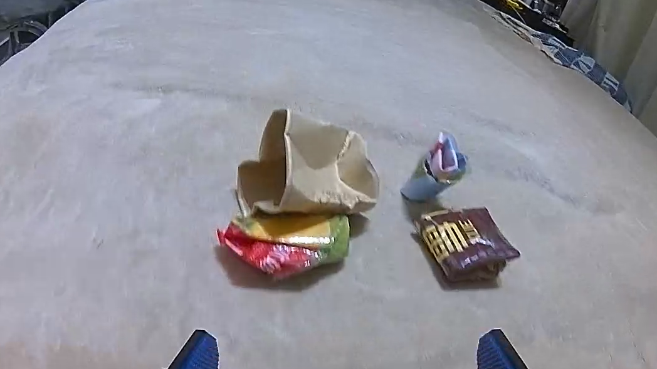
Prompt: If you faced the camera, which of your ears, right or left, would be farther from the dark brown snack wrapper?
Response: right

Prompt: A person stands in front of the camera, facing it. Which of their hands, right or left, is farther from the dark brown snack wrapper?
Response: right

